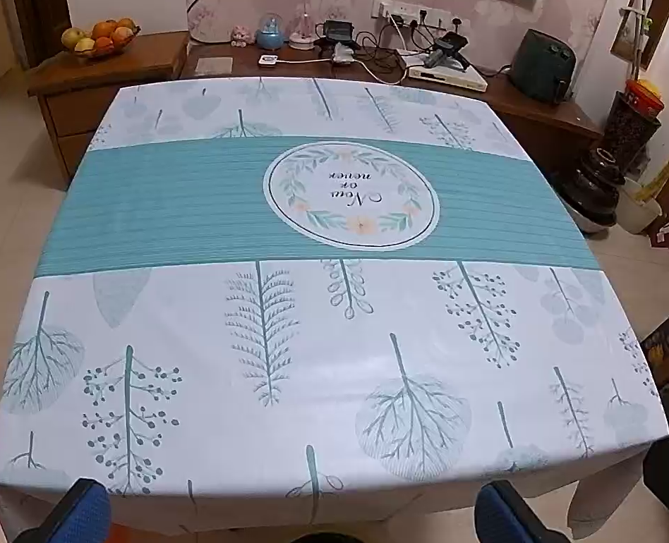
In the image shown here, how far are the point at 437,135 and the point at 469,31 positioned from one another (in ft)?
4.79

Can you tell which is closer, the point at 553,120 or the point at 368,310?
the point at 368,310

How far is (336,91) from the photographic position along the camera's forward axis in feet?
2.22

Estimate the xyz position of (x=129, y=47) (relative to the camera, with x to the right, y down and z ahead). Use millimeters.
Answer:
(-670, -826, 1262)

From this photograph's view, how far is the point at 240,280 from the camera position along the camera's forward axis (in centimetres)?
38.2

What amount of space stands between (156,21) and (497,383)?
1.68 metres

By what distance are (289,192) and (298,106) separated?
8.69 inches

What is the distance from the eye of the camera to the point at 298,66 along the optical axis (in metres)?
1.45

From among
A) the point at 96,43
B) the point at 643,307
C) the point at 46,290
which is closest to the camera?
the point at 46,290

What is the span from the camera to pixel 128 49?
49.16 inches

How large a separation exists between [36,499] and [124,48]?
1.47 meters

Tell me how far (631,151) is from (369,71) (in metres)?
1.31

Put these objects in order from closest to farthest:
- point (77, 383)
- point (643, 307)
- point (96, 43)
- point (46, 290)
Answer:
1. point (77, 383)
2. point (46, 290)
3. point (96, 43)
4. point (643, 307)

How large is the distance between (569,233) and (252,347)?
43.5 cm

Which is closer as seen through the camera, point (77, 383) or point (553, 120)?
point (77, 383)

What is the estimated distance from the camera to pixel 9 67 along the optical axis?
226.7 cm

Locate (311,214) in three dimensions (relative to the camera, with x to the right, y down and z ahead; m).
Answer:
(-0.023, -0.060, 0.454)

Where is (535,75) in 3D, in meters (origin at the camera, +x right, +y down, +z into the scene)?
(0.879, -0.894, 1.629)

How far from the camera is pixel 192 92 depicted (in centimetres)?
63.1

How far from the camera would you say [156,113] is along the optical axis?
578mm

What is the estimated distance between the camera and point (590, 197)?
159.0 cm

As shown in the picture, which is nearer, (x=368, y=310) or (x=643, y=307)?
(x=368, y=310)

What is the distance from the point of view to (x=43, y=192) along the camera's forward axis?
141.8 centimetres
